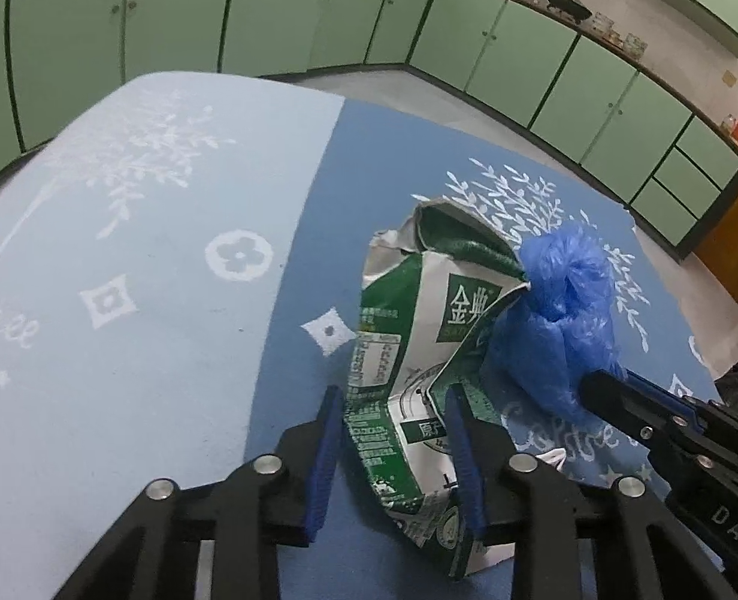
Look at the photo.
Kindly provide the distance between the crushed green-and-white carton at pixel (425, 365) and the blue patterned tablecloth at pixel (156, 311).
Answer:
About 11.3 centimetres apart.
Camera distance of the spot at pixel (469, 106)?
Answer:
It's roughly 189.9 centimetres from the lens.
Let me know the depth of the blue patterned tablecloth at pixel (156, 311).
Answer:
13.8 centimetres, roughly.
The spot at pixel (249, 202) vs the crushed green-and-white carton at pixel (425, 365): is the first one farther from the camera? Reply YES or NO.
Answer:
YES
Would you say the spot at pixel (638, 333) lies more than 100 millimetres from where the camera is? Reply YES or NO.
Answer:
YES
